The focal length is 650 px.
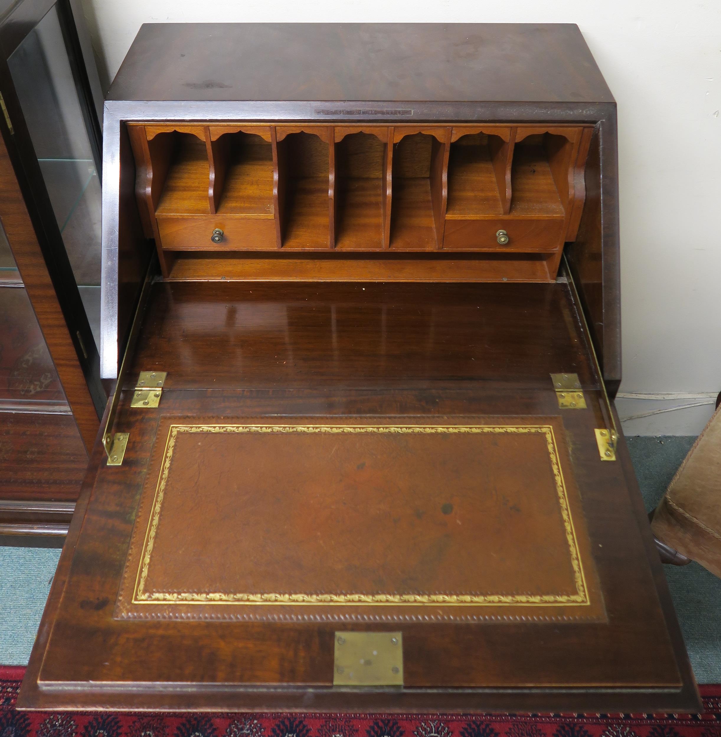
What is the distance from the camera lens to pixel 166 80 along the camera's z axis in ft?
4.00

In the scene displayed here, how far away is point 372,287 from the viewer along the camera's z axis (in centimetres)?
138

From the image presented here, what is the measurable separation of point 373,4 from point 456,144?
363mm

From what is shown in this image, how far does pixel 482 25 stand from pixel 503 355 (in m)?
0.75

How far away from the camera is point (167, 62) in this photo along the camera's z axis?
1279 millimetres

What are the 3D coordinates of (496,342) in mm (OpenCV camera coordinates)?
(268, -51, 1278)

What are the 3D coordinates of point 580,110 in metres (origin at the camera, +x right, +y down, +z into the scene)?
(0.40, -0.46, 1.17)

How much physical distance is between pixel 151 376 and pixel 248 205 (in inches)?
15.4

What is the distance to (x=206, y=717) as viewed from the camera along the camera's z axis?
1682mm

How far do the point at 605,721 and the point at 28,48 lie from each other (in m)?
2.06

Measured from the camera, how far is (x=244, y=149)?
1.43 meters

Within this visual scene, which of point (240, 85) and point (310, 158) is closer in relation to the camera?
point (240, 85)

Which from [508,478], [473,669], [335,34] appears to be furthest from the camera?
[335,34]

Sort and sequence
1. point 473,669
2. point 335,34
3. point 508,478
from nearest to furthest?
point 473,669
point 508,478
point 335,34

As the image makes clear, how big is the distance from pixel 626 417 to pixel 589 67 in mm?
1444

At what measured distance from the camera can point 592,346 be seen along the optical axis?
4.07ft

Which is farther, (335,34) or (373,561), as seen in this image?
(335,34)

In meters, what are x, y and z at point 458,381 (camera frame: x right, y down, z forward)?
(0.18, 0.02, 1.21)

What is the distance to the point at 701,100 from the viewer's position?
5.07 feet

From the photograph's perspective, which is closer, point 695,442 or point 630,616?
point 630,616

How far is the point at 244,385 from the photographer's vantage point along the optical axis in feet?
3.94

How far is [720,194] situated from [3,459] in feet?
6.80

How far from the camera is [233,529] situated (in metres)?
1.02
